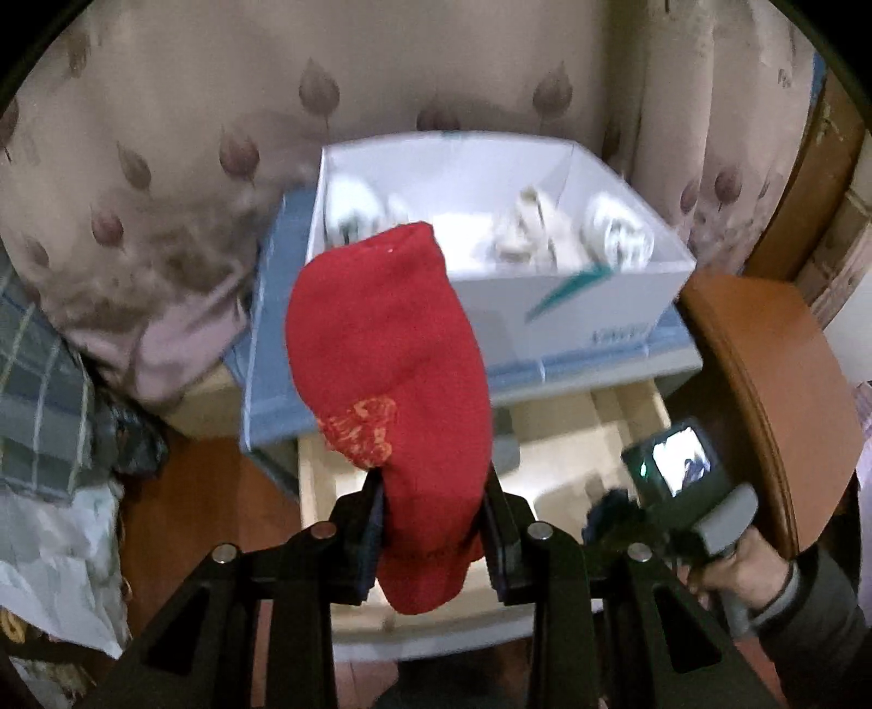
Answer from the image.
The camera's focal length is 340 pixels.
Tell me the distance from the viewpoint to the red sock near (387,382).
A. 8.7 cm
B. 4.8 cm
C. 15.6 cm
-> A.
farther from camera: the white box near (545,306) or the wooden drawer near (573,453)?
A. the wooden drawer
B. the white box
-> A.
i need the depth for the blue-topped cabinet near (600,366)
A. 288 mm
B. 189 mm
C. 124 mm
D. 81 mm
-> A.
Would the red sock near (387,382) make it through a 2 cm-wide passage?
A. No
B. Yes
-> A.
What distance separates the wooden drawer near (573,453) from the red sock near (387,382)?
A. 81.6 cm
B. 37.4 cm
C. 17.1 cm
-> B.
